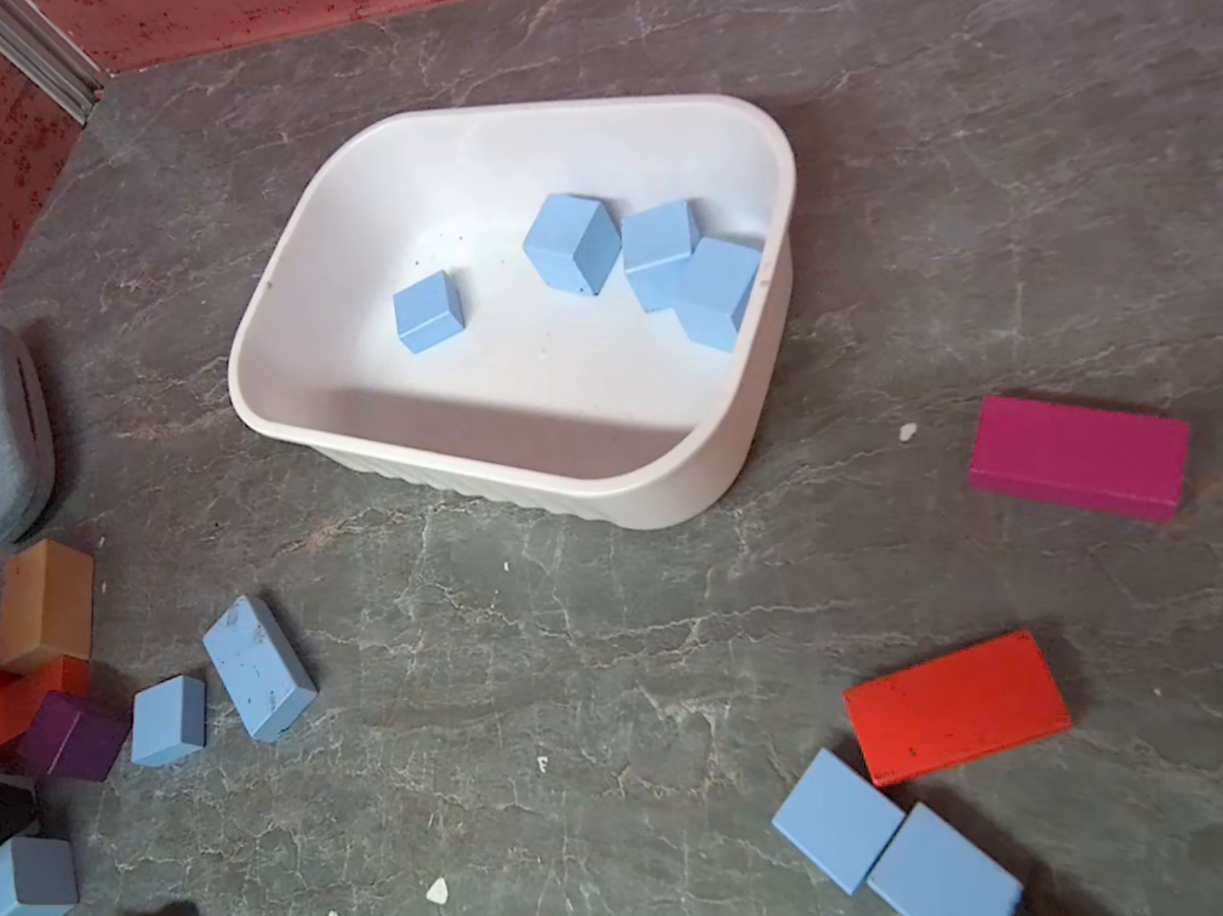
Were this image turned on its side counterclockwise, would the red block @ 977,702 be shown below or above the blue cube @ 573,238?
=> above
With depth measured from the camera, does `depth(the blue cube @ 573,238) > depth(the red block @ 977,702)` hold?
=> yes
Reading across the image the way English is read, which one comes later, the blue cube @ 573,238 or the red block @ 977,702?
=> the red block
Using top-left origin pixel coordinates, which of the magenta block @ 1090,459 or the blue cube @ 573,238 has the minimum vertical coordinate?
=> the blue cube
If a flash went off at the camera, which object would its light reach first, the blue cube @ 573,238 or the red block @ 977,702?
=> the red block
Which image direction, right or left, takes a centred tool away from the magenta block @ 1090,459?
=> left
